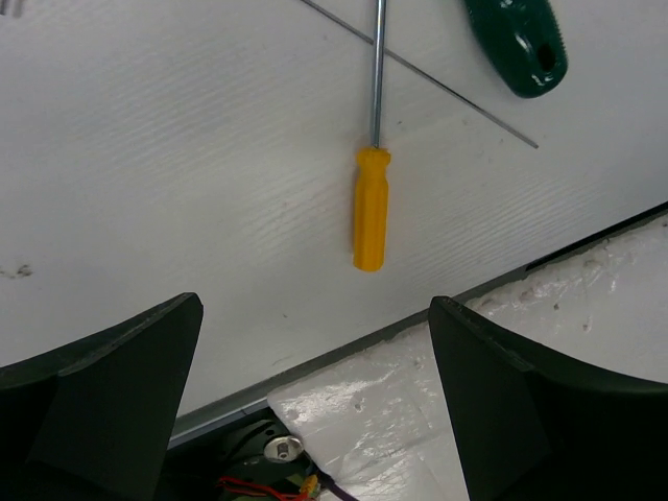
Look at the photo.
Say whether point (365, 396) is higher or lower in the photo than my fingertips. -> lower
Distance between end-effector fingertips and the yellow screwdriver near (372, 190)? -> around 3.3 in
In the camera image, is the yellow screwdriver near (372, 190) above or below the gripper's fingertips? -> above
